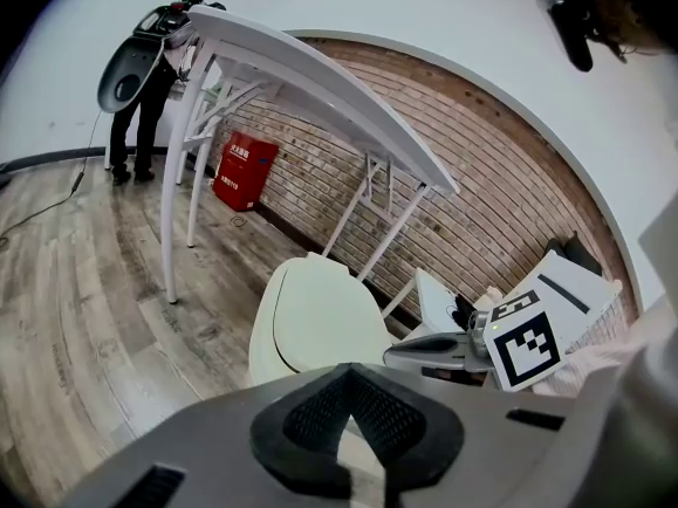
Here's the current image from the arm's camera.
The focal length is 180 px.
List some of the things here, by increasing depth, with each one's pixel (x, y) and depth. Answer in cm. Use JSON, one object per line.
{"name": "white folding table", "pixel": [437, 303], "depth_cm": 48.2}
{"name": "red fire extinguisher box", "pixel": [246, 163], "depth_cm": 97.9}

